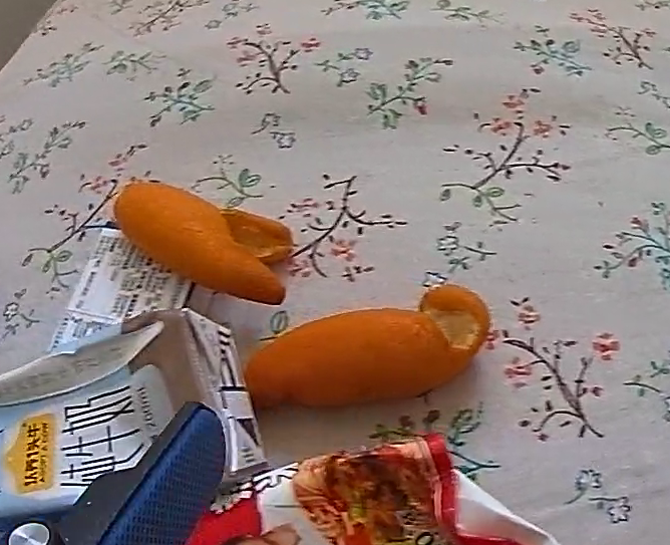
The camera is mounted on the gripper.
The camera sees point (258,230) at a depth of 0.253 m.
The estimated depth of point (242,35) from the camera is 0.335 m.
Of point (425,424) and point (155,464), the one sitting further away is point (425,424).
